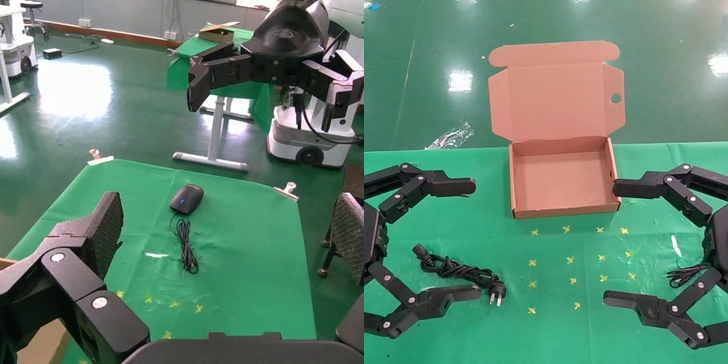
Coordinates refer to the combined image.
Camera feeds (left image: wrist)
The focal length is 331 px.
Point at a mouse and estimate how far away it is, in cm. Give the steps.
Location: (187, 199)
Edge pixels: (178, 191), (197, 207)
Size in pixels = sqrt((197 - 178)**2 + (207 - 191)**2) = 25 px
Real size ~ 6.3 cm
Depth = focal length * real size / size in pixels = 331 * 6.3 / 25 = 83.4 cm
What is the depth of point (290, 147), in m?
2.38
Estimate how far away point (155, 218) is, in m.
0.77
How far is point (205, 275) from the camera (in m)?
0.64
